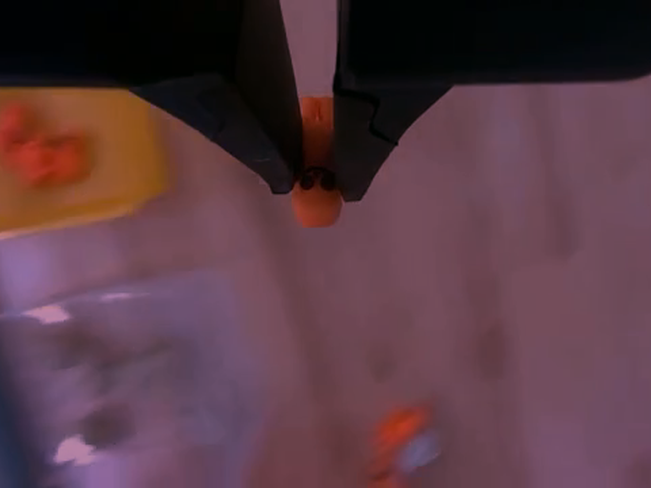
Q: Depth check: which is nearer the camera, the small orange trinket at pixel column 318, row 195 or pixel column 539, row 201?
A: the small orange trinket at pixel column 318, row 195
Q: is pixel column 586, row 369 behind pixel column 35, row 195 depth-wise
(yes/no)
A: no
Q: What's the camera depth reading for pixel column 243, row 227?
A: 27.9 centimeters
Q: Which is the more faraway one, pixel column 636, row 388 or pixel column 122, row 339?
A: pixel column 122, row 339
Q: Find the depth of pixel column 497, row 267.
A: 25.0 centimeters
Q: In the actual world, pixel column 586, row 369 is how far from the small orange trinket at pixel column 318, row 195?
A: 23.0 centimeters
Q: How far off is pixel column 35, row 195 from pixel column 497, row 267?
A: 29.6 centimeters
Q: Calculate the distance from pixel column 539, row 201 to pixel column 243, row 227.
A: 17.5 centimeters
